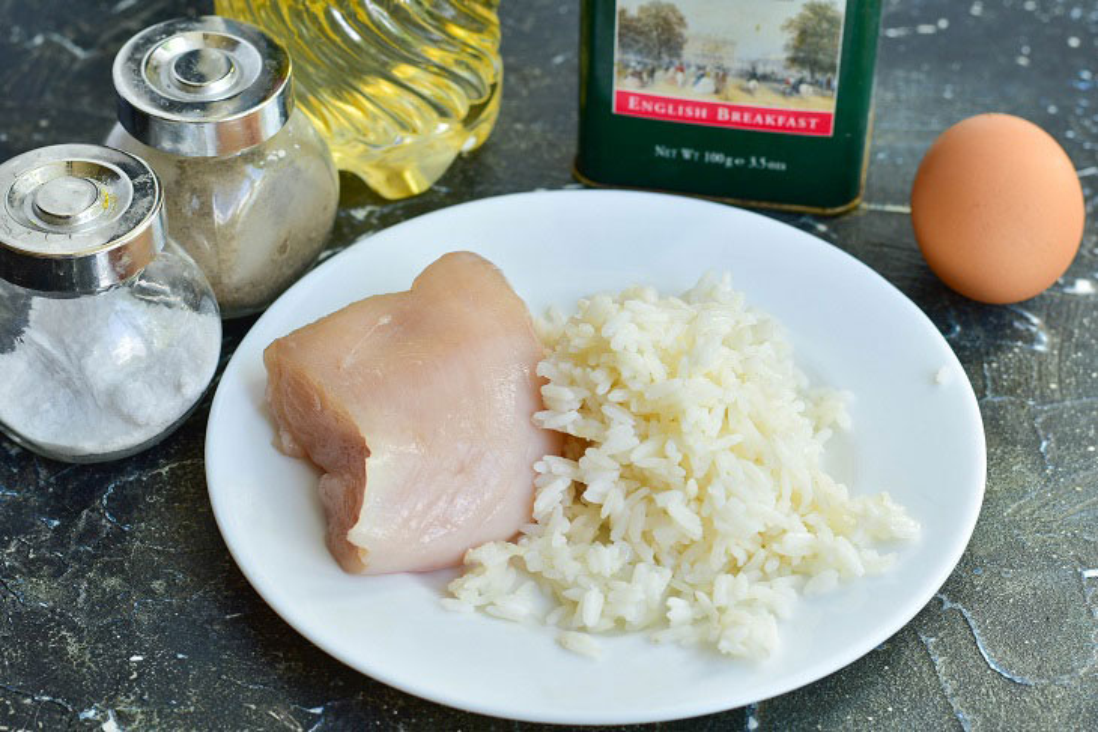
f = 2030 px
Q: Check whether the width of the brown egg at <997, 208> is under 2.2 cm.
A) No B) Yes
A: A
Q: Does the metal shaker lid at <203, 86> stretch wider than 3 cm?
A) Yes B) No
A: A
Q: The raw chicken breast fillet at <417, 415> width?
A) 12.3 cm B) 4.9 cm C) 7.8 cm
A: C
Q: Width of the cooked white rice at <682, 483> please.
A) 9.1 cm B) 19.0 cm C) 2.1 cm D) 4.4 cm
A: A
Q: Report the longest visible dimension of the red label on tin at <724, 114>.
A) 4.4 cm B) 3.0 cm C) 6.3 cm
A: C
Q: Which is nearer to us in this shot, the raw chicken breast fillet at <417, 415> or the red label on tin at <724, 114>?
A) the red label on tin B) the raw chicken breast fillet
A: B
